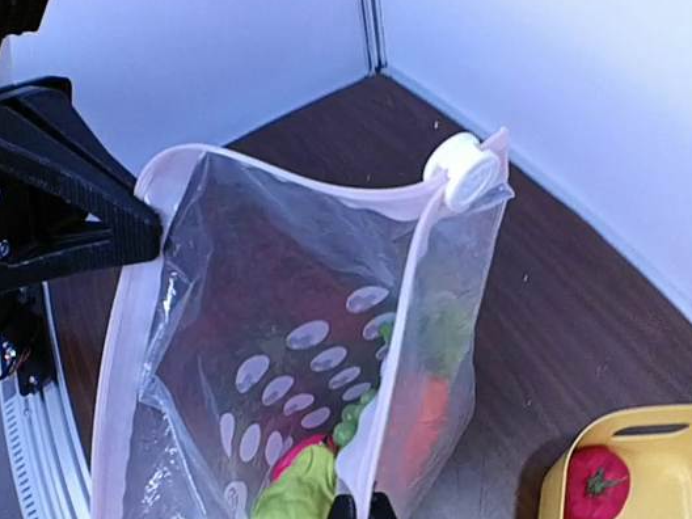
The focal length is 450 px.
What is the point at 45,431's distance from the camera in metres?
0.461

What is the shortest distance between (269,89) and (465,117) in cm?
34.9

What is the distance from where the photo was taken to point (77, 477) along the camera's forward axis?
1.386 ft

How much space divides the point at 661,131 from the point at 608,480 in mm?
370

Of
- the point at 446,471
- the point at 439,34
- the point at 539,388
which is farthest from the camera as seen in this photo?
the point at 439,34

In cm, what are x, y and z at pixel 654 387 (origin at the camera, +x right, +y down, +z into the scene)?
(34.0, 13.9, 39.4)

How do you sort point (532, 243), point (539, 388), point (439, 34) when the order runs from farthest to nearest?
point (439, 34)
point (532, 243)
point (539, 388)

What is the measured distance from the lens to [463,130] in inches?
26.37

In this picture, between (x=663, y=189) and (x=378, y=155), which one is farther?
(x=378, y=155)

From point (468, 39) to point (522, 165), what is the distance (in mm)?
208

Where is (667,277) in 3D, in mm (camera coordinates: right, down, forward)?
(416, 19, 472)

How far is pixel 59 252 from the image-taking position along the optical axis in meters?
0.125

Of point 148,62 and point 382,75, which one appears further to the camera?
point 382,75

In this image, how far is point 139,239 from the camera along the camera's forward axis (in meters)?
0.122

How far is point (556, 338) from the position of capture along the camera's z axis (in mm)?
450

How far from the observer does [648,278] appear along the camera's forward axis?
472 mm

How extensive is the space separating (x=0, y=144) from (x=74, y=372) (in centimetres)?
51.8

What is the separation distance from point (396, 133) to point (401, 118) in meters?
0.040

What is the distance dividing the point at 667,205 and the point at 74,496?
78.8 centimetres

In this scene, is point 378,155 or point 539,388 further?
point 378,155

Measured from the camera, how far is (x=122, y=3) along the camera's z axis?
0.519 m

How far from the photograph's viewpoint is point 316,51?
75.8cm

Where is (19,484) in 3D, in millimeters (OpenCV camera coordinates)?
(-430, 286, 418)
